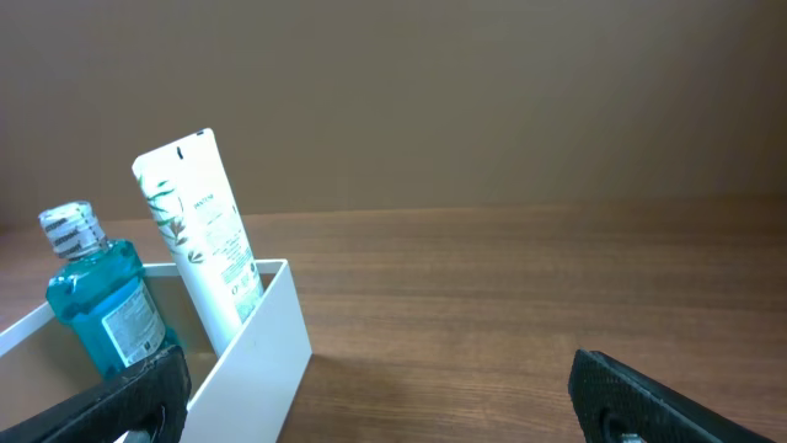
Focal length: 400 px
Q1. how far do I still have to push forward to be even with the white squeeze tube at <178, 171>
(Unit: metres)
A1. 0.166

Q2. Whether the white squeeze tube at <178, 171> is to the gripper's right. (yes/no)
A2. No.

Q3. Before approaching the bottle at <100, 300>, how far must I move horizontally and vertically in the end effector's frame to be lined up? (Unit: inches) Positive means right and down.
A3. -8.3, 4.0

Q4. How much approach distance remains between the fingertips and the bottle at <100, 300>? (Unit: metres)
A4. 0.163

